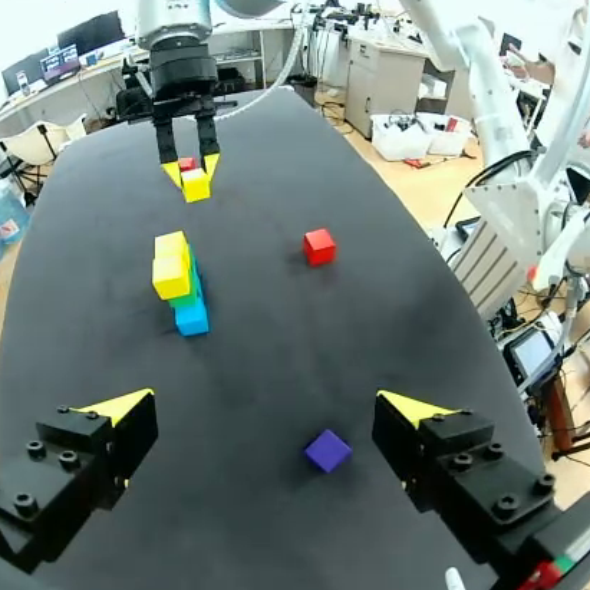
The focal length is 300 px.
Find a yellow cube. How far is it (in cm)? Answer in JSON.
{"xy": [168, 270], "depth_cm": 27.8}
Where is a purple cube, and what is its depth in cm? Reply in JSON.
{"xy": [328, 451], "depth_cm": 23.4}
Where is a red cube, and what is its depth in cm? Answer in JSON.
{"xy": [317, 241], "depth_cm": 36.7}
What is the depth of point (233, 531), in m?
0.215
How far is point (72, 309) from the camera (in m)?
0.362
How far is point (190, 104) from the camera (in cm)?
30.5
